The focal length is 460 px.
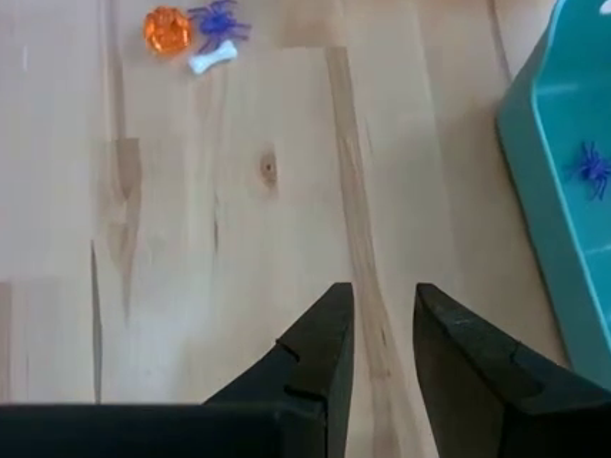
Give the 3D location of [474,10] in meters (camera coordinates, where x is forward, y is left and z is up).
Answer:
(0.263, -0.100, 0.128)

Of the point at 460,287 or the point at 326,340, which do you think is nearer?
the point at 326,340

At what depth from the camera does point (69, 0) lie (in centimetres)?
24.4

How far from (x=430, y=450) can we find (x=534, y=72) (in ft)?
0.581

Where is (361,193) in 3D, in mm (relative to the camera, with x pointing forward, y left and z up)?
(235, -29, 18)

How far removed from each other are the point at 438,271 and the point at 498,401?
0.570 ft

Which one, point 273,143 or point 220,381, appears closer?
point 220,381

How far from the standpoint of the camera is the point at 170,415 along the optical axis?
35 mm

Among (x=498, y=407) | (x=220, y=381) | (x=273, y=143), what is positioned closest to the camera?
(x=498, y=407)

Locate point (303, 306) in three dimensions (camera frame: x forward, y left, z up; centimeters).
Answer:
(22.1, 0.0, -3.7)

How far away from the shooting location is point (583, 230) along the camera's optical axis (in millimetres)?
236

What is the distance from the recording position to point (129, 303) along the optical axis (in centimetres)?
21.6

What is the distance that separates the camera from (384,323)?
0.222 m

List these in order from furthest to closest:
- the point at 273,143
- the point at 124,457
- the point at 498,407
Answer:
the point at 273,143, the point at 498,407, the point at 124,457

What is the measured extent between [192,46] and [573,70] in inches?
8.12

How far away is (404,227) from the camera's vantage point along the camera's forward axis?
23.3cm

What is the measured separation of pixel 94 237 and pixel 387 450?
0.166 m

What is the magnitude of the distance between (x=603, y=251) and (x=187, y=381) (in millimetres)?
220

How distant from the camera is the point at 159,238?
8.77 inches

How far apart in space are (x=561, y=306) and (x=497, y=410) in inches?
7.13

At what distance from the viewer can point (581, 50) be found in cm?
22.7

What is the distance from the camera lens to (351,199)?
0.234m

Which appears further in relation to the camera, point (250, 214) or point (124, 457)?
point (250, 214)
